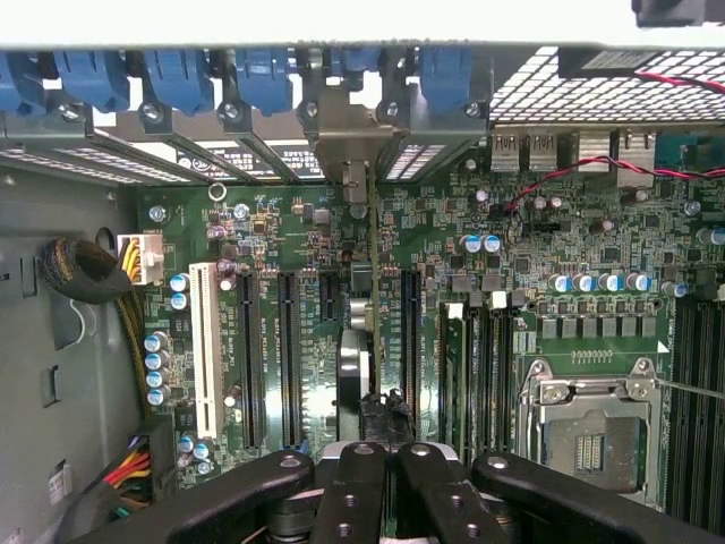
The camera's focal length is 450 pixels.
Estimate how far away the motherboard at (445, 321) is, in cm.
23.3
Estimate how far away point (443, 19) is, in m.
0.072
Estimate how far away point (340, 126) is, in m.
0.114
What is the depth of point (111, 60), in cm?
10.0
